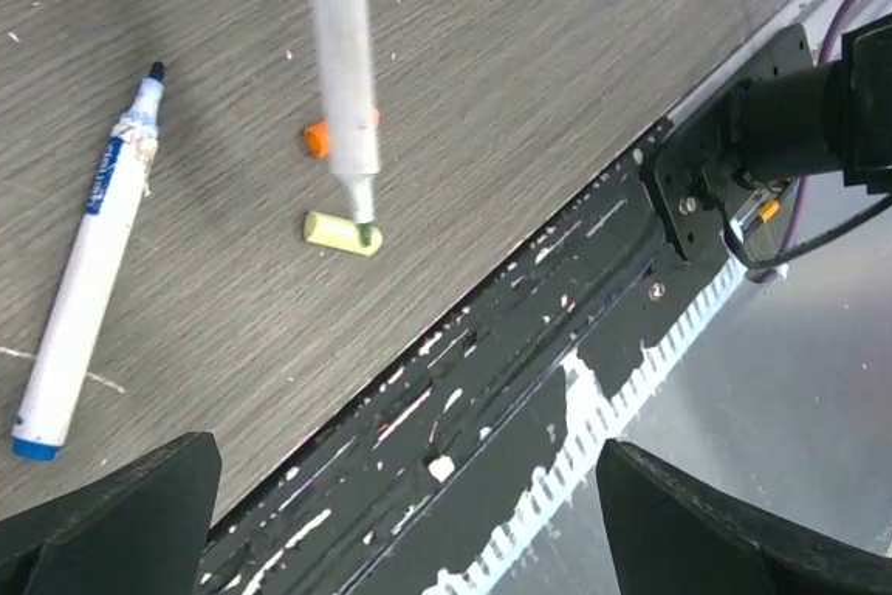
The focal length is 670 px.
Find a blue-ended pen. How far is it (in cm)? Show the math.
Position in the image: (65, 347)
Edges: (31, 459), (157, 62)
Size in the image = √((157 - 31)² + (459 - 62)²) = 417 px
True size ≈ 13.8 cm
Distance = focal length · true size / size in the image = 670 · 13.8 / 417 = 22.2 cm
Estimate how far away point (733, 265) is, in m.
0.446
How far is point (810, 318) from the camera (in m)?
0.512
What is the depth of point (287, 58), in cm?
26.0
